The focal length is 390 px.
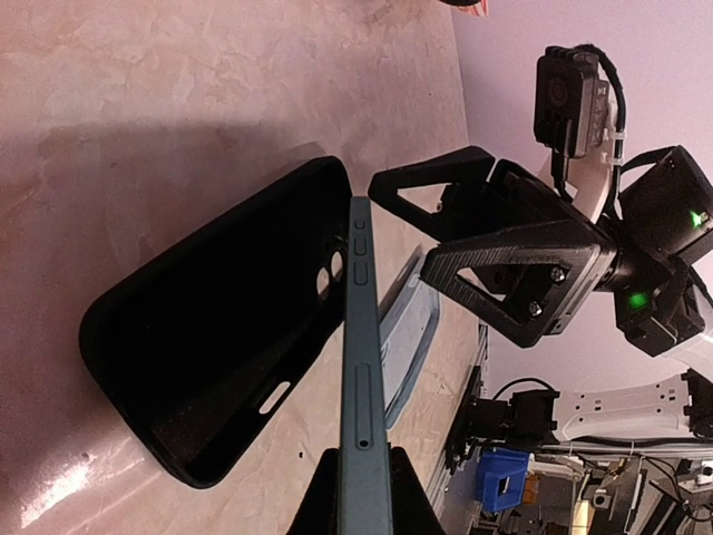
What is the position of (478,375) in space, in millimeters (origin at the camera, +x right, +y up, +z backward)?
(206, -182, -635)

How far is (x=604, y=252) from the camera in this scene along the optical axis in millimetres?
157

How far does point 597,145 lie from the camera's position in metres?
0.17

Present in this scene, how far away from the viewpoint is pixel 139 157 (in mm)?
105

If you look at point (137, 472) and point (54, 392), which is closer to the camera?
point (54, 392)

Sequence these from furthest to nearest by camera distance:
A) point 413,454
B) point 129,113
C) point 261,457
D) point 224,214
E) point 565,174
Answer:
1. point 413,454
2. point 565,174
3. point 261,457
4. point 224,214
5. point 129,113

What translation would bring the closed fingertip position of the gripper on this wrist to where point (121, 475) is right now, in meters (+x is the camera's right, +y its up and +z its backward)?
(-0.075, -0.014, -0.002)

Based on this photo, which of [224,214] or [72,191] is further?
[224,214]

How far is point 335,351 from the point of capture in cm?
21.7

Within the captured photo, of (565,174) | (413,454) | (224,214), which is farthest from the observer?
(413,454)

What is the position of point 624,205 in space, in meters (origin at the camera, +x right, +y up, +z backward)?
(0.182, 0.043, -0.225)

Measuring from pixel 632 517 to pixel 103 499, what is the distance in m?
0.92

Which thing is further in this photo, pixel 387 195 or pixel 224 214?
pixel 387 195

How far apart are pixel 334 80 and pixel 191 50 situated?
10.6 centimetres

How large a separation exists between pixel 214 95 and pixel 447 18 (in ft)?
1.57

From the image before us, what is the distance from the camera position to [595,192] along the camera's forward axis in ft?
0.60

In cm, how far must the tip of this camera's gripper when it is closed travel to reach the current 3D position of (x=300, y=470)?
11.0

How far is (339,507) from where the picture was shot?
6.0 cm

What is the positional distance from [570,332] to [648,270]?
51.8cm

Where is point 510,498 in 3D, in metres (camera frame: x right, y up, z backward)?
(0.370, -0.557, -0.790)

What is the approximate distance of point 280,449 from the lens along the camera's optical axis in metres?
0.17

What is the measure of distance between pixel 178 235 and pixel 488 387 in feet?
2.62

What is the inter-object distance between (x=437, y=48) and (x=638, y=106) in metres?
0.36

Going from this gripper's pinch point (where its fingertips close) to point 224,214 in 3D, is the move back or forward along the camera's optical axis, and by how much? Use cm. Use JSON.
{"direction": "forward", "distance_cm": 4.2}

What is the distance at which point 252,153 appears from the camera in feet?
0.50

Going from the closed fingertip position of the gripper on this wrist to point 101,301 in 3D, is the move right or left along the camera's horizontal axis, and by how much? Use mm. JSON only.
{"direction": "left", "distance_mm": 69}

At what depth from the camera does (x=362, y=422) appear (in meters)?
0.06
